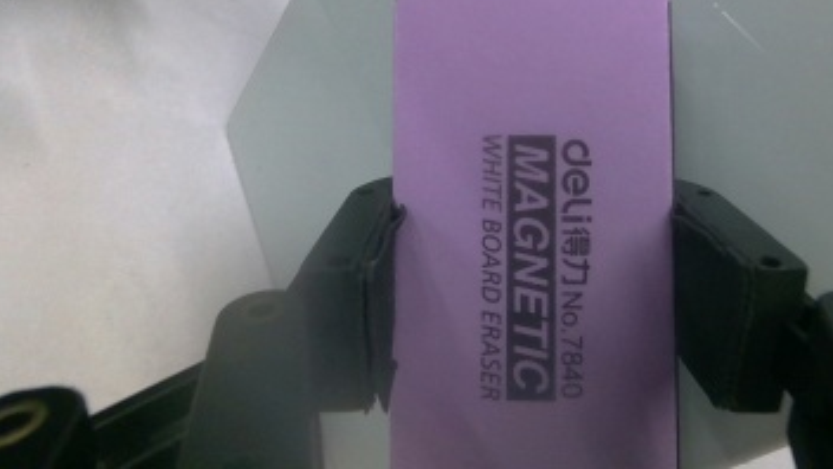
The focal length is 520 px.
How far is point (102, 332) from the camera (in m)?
0.192
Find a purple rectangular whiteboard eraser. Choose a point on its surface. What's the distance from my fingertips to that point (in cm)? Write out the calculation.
Where the fingertips would meet: pixel (522, 224), depth ≈ 11.2 cm
Purple rectangular whiteboard eraser: pixel (533, 387), depth ≈ 8.7 cm
Ahead = object depth - fingertip depth = 8.7 - 11.2 = -2.5 cm
Right of the fingertips ≈ 0.0 cm
Down from the fingertips ≈ 2.6 cm
Distance = √(ahead² + right² + down²) = √((-2.5)² + 0.0² + 2.6²) = 3.6 cm
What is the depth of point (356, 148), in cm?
18.1
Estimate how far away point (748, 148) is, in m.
0.110
